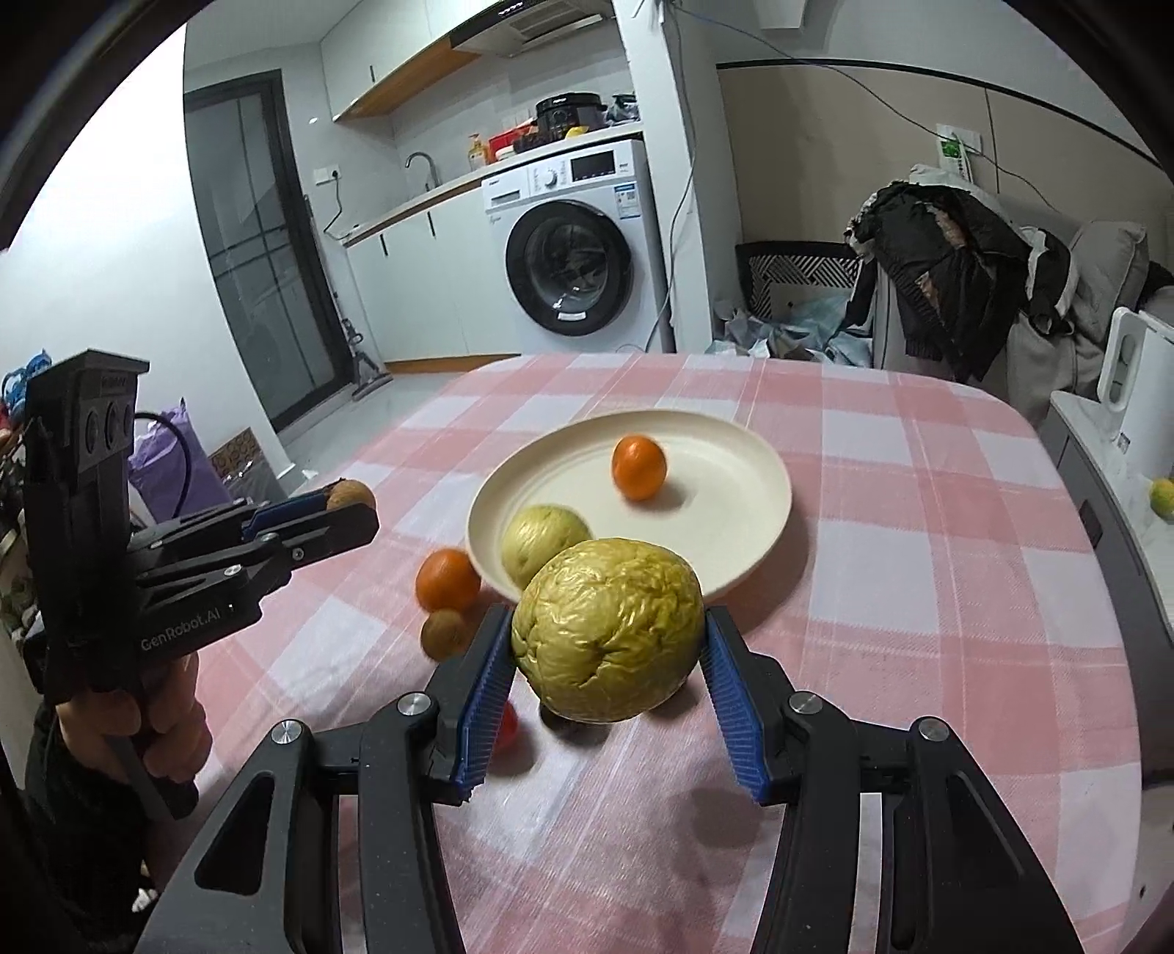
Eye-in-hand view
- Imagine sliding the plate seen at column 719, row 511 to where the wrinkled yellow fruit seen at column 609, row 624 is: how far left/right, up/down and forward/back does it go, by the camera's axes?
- left 6.8 cm, down 2.3 cm, back 17.5 cm
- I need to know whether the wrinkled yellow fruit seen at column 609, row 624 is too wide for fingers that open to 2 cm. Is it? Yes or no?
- yes
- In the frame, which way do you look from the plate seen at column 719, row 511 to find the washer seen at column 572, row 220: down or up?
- up
